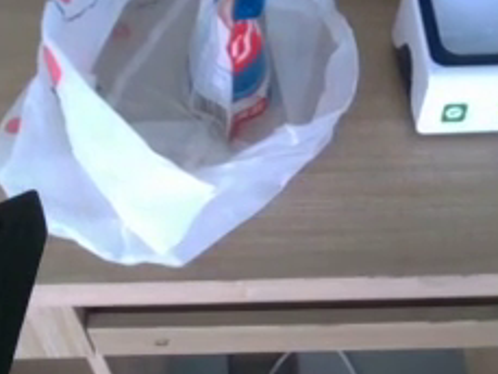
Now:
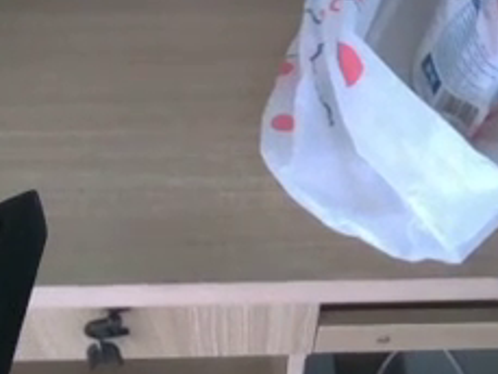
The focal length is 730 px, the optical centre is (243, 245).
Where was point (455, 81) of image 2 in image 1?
[200, 82]
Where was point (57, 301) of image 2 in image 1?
out of view
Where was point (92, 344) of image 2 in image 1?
out of view
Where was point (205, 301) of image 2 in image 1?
out of view
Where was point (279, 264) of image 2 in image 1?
hidden
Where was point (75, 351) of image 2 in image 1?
out of view
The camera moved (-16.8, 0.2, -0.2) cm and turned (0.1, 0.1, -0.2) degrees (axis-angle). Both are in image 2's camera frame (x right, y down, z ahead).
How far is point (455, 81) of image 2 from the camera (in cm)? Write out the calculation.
Match in image 1: (200, 82)
Lens distortion: small
With the camera's turn undone = (200, 82) rotated by (-0.1, -0.1, 0.2) degrees = (199, 83)
Parallax in x = 199 - 455 = -256 px
Pixels from centre = 199 - 243 = -44 px
Depth = (focal length · move right - pixels from centre · move ahead) / parallax = (730 · (-16.8) - (-44) · (-0.2)) / (-256) = (-12264 - 8.8) / (-256) = -12272.8 / (-256) = 47.9 cm
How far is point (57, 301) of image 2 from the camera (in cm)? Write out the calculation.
Match in image 1: out of view, so can't triangulate
Depth ≈ 44.5 cm
